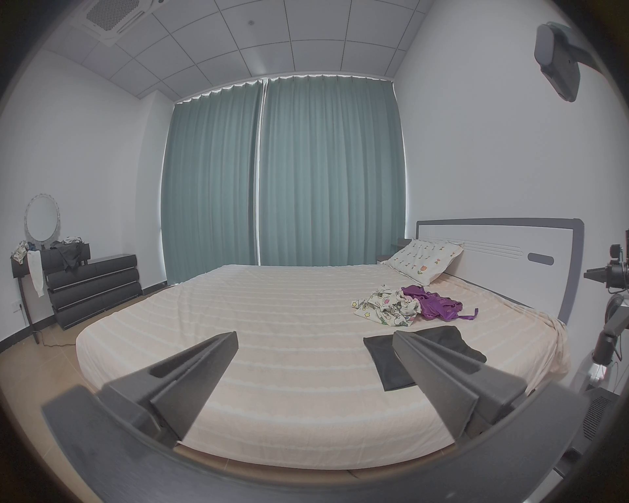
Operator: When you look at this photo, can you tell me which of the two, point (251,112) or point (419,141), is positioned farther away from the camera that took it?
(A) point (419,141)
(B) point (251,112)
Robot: B
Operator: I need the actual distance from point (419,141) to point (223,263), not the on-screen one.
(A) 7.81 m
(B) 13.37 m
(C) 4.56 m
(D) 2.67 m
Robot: D
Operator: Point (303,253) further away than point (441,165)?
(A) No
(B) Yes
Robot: B
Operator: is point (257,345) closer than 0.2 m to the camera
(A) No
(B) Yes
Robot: A
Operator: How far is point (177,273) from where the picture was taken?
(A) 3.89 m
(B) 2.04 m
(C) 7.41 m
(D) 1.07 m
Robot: B
